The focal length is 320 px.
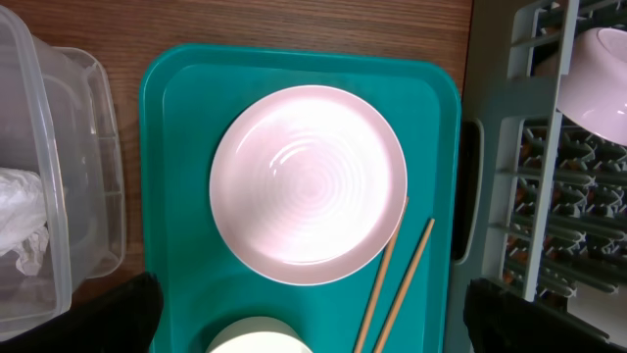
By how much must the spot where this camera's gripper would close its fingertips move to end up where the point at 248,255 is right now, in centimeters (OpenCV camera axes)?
(-6.0, 3.8, 19.8)

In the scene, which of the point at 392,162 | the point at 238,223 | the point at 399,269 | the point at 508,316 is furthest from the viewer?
the point at 399,269

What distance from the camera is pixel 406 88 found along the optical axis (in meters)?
0.32

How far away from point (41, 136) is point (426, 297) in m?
0.37

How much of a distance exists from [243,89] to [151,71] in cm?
7.5

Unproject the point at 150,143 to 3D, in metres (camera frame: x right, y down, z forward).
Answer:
(-0.138, -0.028, 0.267)

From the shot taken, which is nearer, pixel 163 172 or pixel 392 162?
pixel 163 172

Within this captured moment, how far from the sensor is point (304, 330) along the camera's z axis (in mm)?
331

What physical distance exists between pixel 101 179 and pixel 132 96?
7.6 centimetres

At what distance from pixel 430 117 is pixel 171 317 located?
0.32 metres

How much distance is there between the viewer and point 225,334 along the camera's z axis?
28.6 cm

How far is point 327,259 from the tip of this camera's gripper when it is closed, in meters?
0.23

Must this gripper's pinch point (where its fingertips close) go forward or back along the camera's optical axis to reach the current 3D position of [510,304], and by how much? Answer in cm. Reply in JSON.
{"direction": "back", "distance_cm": 2.0}

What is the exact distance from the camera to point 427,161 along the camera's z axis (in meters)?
0.34

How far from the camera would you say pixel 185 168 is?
0.933 feet

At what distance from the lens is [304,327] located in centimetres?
33.0

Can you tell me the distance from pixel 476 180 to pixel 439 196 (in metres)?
0.04

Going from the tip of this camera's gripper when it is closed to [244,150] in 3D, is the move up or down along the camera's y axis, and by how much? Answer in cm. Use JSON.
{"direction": "up", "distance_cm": 5.8}

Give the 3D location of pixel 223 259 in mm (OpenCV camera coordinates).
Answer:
(-86, 78, 303)

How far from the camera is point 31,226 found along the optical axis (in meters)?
0.24

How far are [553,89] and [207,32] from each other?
291mm

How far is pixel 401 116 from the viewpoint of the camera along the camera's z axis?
32.5cm

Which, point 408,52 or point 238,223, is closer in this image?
point 238,223

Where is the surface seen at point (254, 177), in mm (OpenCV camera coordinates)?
(-56, 0, 296)

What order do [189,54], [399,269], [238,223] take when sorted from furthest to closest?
[399,269]
[238,223]
[189,54]

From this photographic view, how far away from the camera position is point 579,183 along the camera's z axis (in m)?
0.35
